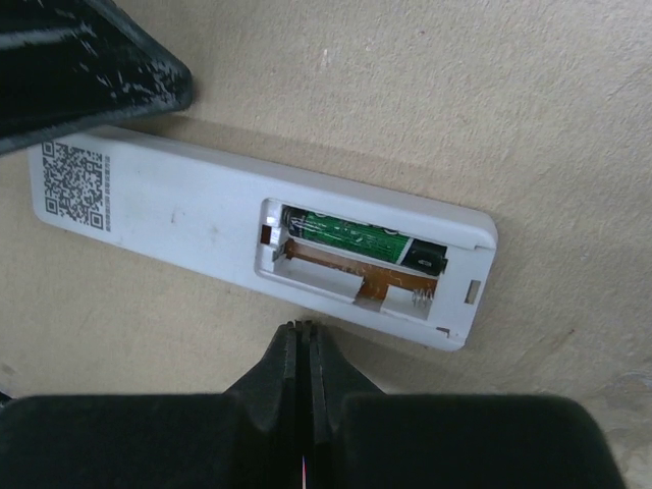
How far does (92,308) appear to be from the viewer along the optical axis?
18.6 cm

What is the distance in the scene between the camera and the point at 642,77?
10.5 cm

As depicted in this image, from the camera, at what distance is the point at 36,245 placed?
0.608ft

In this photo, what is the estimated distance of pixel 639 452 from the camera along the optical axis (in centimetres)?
13.0

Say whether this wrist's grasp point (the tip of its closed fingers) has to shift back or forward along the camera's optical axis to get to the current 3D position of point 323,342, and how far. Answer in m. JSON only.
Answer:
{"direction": "back", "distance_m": 0.026}

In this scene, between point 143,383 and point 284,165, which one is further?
point 143,383

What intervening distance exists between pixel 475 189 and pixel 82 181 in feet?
0.396

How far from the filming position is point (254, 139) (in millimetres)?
139

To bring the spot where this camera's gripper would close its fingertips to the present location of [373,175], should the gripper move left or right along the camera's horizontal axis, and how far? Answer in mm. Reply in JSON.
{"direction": "right", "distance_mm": 21}

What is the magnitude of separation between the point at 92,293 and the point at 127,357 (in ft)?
0.102

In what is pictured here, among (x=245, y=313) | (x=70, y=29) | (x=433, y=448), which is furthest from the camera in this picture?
(x=245, y=313)

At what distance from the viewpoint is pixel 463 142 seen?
12.1cm

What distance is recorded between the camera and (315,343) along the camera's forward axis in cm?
12.1

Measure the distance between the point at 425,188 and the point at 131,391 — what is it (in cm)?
15.6

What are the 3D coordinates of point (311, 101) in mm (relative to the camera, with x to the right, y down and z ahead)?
(-4, -42, 130)

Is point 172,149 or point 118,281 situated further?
point 118,281

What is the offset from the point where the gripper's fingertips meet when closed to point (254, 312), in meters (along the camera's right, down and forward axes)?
(-0.019, -0.004, 0.011)

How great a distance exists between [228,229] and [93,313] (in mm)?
100

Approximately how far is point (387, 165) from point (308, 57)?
0.126 feet

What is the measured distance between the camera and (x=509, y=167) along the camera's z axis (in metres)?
0.119

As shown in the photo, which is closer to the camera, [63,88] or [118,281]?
[63,88]

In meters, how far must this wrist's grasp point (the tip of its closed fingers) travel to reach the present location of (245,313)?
0.026

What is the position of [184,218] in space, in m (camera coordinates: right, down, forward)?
(-0.042, -0.008, 0.131)

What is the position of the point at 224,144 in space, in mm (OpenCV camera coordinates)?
(-33, -32, 143)

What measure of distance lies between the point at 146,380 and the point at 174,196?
100 mm

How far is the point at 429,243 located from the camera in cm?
11.3

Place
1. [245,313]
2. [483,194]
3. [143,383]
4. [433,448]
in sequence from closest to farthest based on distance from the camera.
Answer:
[433,448]
[483,194]
[245,313]
[143,383]
